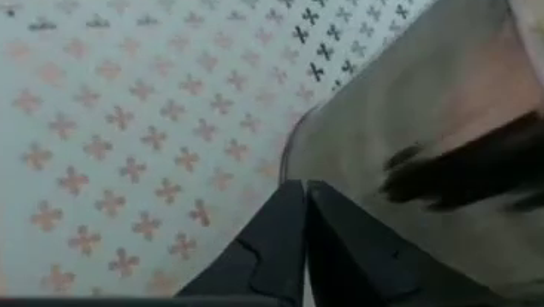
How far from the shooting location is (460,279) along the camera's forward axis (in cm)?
6.5

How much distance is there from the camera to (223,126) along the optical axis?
0.446ft

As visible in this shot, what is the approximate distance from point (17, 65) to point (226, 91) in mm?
56

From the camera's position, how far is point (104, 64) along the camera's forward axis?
12.6 cm

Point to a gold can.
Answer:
[519,114]

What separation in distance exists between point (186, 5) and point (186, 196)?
0.198 ft

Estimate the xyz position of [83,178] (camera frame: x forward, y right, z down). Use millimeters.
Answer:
(114, -45, 6)

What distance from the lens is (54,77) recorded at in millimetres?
119

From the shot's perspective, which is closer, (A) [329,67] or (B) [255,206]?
(B) [255,206]

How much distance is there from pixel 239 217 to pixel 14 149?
57 millimetres

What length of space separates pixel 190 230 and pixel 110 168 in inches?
0.99

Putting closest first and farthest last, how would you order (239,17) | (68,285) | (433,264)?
(433,264), (68,285), (239,17)

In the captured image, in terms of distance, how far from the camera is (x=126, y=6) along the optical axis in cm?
13.5

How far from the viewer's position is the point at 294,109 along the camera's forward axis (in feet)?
0.490

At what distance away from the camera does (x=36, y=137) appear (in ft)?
0.371

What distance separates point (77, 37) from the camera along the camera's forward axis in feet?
0.412

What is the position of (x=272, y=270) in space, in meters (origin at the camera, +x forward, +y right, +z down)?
(0.067, 0.000, 0.016)

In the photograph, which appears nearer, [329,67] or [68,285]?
[68,285]
